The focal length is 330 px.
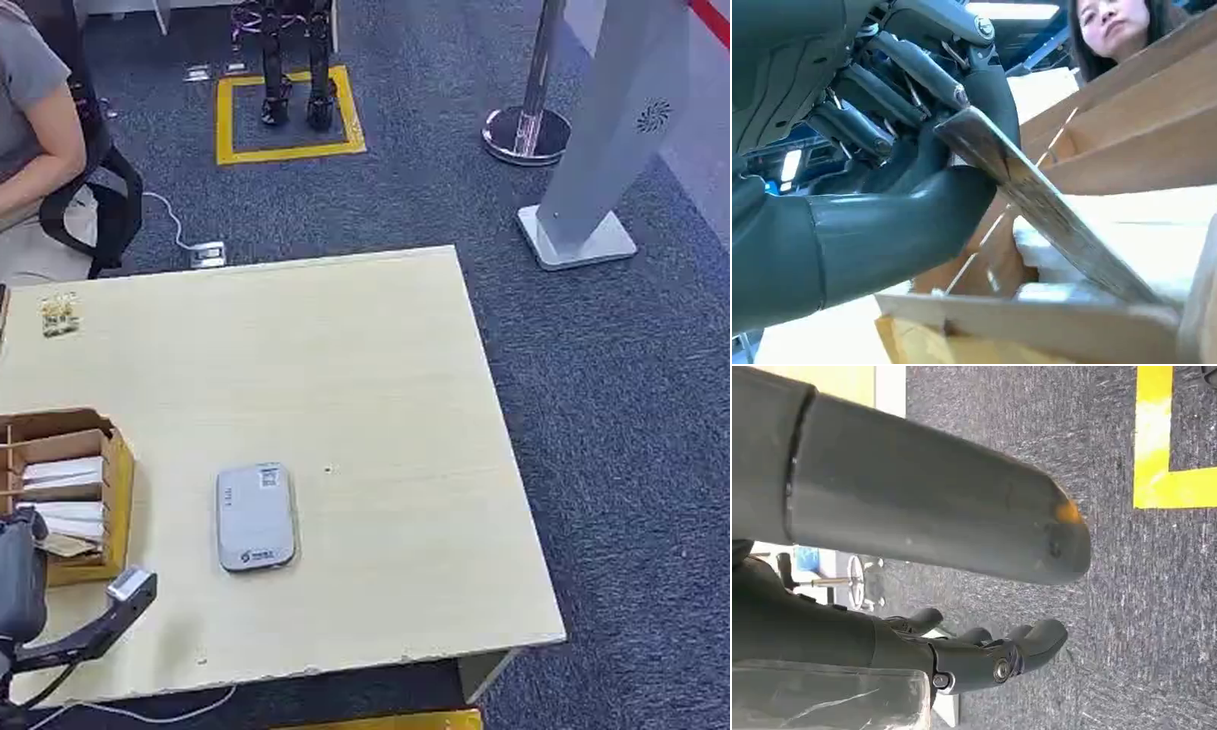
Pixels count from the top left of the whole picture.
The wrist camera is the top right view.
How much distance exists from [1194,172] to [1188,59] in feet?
0.220

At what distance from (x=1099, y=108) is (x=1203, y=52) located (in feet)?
0.179

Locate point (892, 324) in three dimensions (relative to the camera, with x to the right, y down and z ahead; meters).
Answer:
(-0.051, 0.089, 0.202)

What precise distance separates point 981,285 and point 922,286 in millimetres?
99

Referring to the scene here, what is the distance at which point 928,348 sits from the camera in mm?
163

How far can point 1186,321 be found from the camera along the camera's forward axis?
5.6 cm

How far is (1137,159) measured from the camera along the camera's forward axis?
0.129 meters

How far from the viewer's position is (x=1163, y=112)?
16.1 centimetres

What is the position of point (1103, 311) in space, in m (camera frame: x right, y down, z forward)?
(0.029, 0.029, 0.071)

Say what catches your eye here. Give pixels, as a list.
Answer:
- card [1045, 209]

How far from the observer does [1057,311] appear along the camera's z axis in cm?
8.3

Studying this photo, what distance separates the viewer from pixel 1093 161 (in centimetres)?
14.4

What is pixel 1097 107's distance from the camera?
18.7 cm

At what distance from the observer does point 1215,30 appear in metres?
0.150
